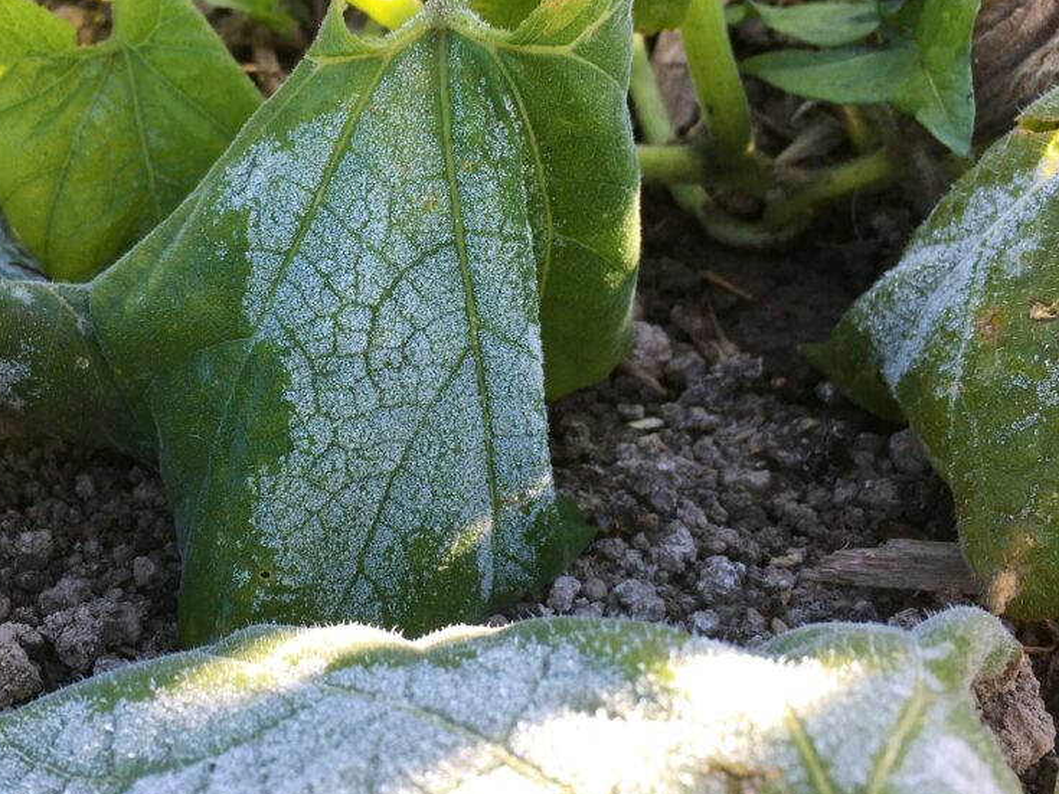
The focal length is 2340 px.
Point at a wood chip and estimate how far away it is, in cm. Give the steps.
Location: (899, 567)
Opposite edges: (806, 569), (971, 572)
Apparent size = sqrt((971 - 806)**2 + (572 - 569)**2) = 165 px
Physical size ~ 2.9 cm
Distance from the camera = focal length * physical size / apparent size = 2340 * 2.9 / 165 = 41.1 cm
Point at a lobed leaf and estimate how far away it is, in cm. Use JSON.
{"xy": [90, 110], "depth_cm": 44.3}
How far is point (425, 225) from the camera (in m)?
0.386
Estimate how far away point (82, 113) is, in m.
0.443
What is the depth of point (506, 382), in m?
0.387
